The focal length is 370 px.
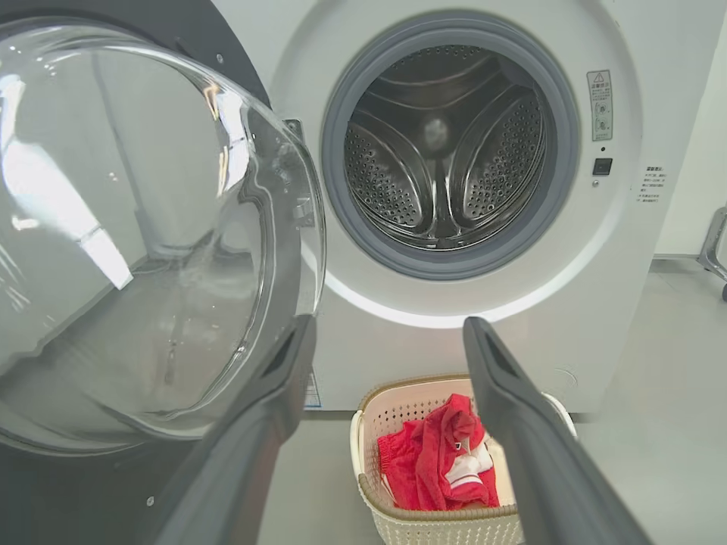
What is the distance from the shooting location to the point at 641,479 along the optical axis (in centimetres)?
55.3

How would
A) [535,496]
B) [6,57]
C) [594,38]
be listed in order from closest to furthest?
1. [535,496]
2. [6,57]
3. [594,38]

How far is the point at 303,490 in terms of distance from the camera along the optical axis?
0.60m

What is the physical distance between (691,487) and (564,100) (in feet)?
2.02

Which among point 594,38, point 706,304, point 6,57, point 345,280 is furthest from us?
point 706,304

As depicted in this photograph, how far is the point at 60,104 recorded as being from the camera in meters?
0.20

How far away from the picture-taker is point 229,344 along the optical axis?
1.135 feet

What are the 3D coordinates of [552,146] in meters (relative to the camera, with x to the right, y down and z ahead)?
(0.241, -0.161, 0.457)

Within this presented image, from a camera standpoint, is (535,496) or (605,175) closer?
(535,496)

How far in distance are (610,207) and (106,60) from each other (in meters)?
0.54

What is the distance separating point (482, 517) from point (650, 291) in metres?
0.97

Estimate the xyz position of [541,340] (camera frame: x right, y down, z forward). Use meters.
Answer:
(0.279, 0.108, 0.571)

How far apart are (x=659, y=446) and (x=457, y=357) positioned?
1.277 feet

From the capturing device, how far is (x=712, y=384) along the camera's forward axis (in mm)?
711

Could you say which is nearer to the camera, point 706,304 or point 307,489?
point 307,489

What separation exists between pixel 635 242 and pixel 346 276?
0.41 meters

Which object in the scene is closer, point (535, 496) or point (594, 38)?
point (535, 496)

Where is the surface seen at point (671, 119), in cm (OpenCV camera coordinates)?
(35.8, -17.9, 39.7)

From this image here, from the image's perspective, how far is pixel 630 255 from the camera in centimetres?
48.4

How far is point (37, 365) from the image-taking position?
0.20 meters

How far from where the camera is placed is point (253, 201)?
1.113 feet

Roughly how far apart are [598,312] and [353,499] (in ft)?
1.53

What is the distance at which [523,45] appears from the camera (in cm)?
39.8
